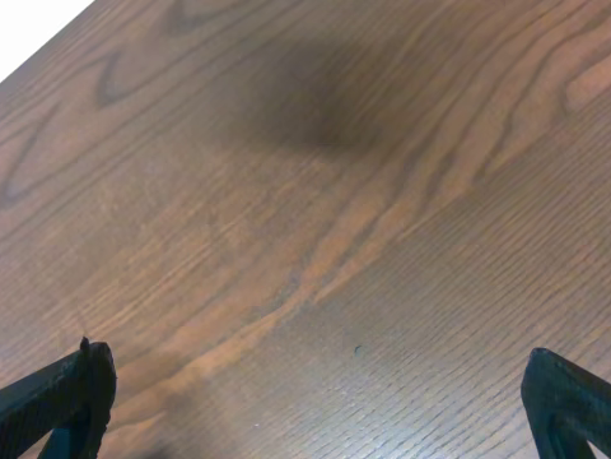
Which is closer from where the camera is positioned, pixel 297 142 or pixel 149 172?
pixel 297 142

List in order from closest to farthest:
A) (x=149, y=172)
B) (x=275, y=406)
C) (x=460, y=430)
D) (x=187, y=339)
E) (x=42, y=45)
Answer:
(x=460, y=430) < (x=275, y=406) < (x=187, y=339) < (x=149, y=172) < (x=42, y=45)

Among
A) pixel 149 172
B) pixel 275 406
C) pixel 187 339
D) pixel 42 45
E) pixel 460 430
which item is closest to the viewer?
pixel 460 430

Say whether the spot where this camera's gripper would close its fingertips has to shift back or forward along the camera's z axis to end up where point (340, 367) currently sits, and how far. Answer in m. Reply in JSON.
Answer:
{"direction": "forward", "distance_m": 0.193}

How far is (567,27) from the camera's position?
0.281m

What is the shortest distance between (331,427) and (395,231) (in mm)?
143

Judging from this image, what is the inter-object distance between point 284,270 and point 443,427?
0.493ft

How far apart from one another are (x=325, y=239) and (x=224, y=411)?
14.6 centimetres

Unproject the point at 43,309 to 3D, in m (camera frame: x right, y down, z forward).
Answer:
(-0.223, 0.068, 0.357)

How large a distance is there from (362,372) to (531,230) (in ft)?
0.490

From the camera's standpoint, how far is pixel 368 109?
31.0cm

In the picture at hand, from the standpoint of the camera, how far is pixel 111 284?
0.344 m

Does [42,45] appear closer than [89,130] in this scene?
No

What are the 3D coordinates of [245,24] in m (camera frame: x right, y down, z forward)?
(-0.051, -0.172, 0.347)

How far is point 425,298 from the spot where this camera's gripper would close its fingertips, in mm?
202

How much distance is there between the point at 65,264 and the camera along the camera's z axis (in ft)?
1.173

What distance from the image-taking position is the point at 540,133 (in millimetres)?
276

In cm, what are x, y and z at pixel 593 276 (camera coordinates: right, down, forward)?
(18.4, 3.0, 25.6)

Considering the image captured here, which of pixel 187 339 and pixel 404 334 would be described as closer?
pixel 404 334

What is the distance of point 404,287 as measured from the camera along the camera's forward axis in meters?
0.285

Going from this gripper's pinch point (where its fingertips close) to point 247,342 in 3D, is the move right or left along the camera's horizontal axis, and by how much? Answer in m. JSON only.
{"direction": "left", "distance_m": 0.045}

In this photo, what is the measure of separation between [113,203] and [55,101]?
0.402 feet

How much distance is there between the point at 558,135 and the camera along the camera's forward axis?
0.273 meters

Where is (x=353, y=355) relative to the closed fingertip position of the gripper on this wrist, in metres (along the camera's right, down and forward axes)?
(0.031, 0.053, 0.192)

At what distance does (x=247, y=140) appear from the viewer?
331 millimetres

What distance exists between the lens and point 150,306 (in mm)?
332

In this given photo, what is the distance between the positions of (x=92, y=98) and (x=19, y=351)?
0.228 meters
